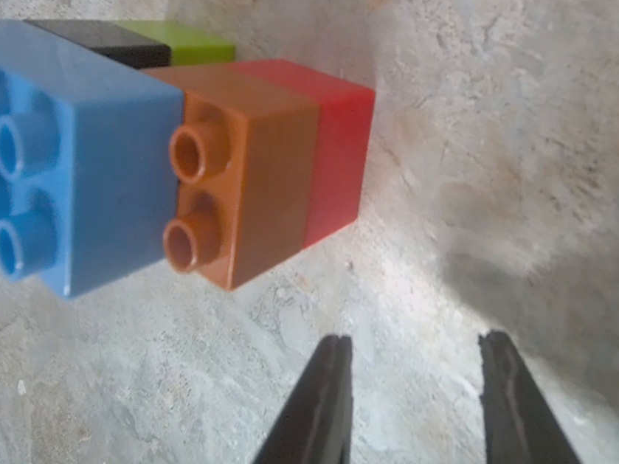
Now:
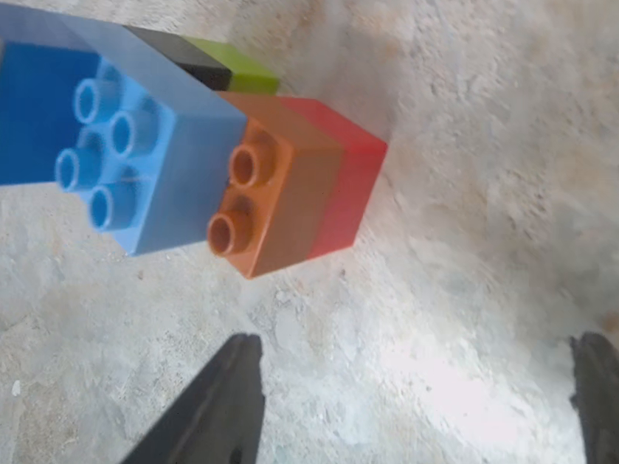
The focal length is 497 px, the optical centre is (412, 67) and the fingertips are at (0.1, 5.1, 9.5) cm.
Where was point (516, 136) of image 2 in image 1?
[554, 94]
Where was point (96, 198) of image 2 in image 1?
[0, 238]
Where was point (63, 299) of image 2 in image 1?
[51, 299]
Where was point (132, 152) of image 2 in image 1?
[26, 169]
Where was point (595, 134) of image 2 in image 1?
out of view
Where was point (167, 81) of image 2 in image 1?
[63, 70]
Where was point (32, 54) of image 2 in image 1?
out of view
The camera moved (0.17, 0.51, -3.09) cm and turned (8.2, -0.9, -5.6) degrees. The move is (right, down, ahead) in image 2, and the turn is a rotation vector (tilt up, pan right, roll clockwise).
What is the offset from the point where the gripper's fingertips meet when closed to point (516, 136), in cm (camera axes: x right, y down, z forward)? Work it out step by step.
In image 1: (554, 94)
Lens distortion: small, but non-square pixels can throw off triangulation
Estimated depth: about 12.6 cm
Right of the camera: about 2.6 cm
Down from the camera: about 1.6 cm
From the fingertips = (right, down, depth) - fingertips = (2.6, 1.6, 12.6) - (0.1, 5.1, 9.5) = (2.5, -3.5, 3.1) cm
Between the fingers? no
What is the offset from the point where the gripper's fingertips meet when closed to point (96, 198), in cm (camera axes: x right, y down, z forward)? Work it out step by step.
In image 1: (0, 238)
Lens distortion: small
With the camera's turn undone = (0, 238) rotated by (-8.2, 0.9, 5.6) degrees = (-28, 275)
Parallax in x = -28 - 96 = -124 px
Pixels from centre = -28 - 412 = -440 px
Depth = (focal length * move right - pixels from centre * move ahead) / parallax = (497 * 0.17 - (-440) * (-3.09)) / (-124) = (84.49 - 1359.6) / (-124) = -1275.11 / (-124) = 10.3 cm
Right of the camera: about -6.5 cm
Down from the camera: about 2.5 cm
From the fingertips = (right, down, depth) - fingertips = (-6.5, 2.5, 10.3) - (0.1, 5.1, 9.5) = (-6.6, -2.6, 0.8) cm
Between the fingers? no
